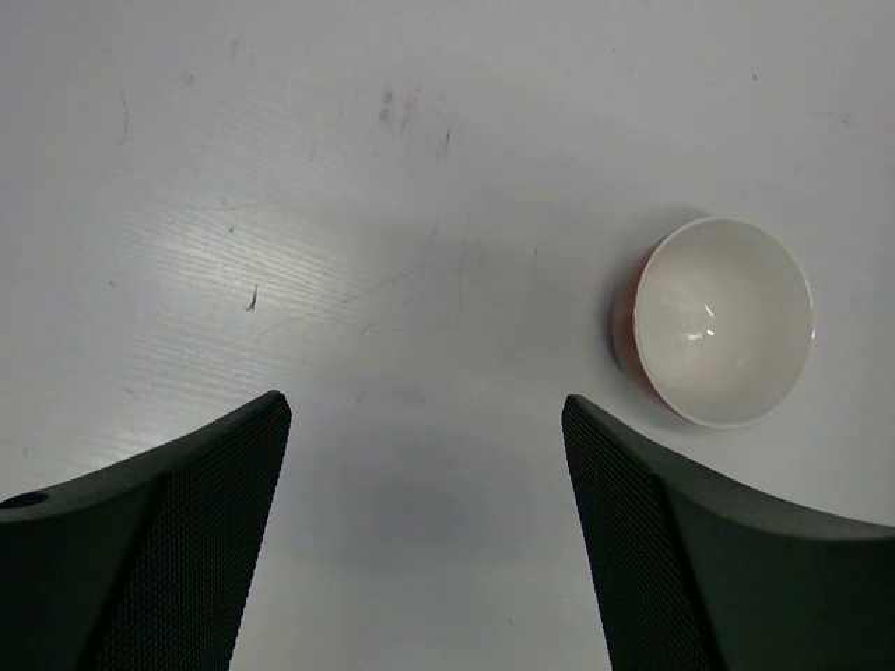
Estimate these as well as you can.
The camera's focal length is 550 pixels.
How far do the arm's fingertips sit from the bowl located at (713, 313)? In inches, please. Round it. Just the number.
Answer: 11
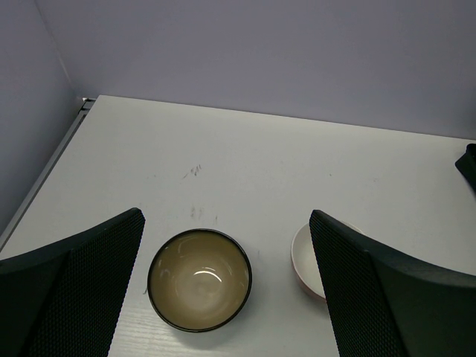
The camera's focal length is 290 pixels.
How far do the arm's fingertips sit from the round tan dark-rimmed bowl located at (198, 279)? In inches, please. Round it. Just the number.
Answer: 11
